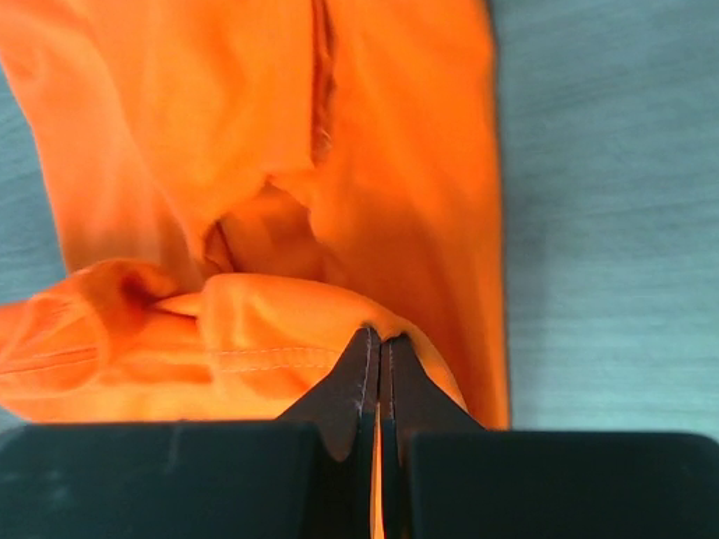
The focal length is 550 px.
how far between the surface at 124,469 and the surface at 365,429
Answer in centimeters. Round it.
5 centimeters

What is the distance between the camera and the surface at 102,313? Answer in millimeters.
196 millimeters

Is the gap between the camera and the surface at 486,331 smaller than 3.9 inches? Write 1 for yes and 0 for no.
0

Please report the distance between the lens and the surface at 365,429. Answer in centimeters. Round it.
8 centimeters

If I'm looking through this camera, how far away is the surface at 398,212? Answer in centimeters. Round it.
18 centimeters

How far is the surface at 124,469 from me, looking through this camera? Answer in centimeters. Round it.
3 centimeters

